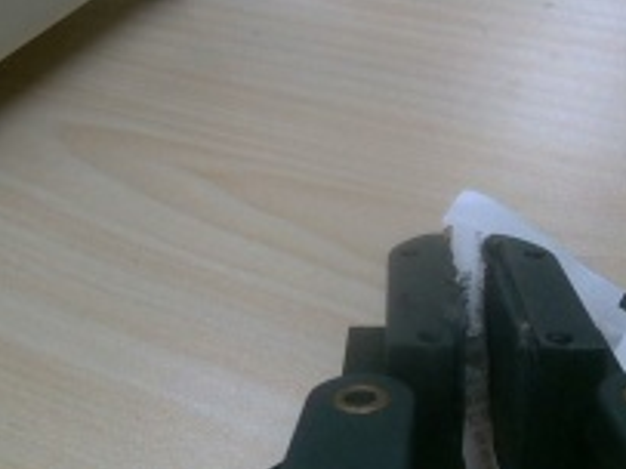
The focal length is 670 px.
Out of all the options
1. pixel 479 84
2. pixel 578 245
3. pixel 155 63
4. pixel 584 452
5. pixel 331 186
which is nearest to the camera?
pixel 584 452

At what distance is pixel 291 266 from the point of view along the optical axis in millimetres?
161

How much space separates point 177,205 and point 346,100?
6.0 centimetres

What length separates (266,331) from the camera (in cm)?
14.9

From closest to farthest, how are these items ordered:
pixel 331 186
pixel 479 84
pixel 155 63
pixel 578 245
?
pixel 578 245 < pixel 331 186 < pixel 479 84 < pixel 155 63

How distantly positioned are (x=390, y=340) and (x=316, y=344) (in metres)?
0.069

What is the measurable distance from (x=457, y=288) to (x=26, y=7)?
167 millimetres

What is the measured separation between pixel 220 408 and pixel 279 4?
0.517 feet

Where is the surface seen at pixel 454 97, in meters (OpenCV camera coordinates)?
(0.043, -0.041, 0.197)

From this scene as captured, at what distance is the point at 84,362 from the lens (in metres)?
0.150

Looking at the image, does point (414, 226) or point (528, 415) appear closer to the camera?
point (528, 415)

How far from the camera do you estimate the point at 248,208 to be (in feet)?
0.574

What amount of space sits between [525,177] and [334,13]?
0.101 metres

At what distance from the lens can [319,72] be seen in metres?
0.212

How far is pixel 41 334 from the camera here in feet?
0.513

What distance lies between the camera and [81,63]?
23.0cm

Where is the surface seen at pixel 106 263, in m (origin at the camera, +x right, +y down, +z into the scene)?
(-0.049, 0.007, 0.168)

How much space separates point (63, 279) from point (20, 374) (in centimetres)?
2.6

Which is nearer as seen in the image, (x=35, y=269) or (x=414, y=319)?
(x=414, y=319)

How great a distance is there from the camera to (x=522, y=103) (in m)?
0.192

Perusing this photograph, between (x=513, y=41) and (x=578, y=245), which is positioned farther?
(x=513, y=41)

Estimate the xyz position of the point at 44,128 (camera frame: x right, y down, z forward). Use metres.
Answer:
(-0.077, -0.031, 0.207)

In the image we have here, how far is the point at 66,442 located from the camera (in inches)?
5.40
